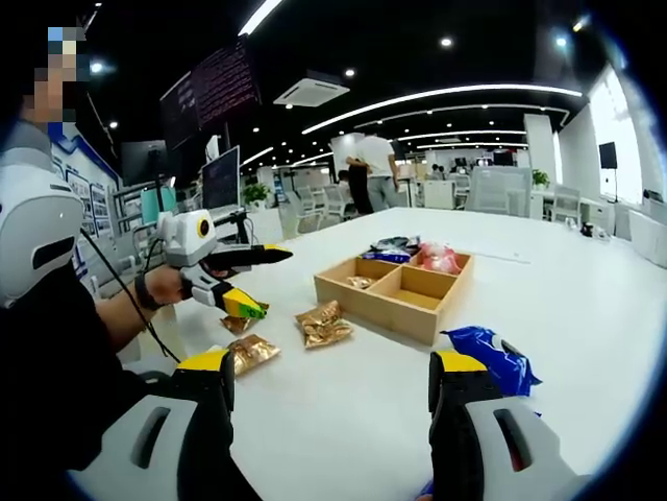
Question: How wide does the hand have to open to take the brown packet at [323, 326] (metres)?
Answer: I'd put it at 0.055 meters.

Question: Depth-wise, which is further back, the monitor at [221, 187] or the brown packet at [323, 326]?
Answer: The monitor is further.

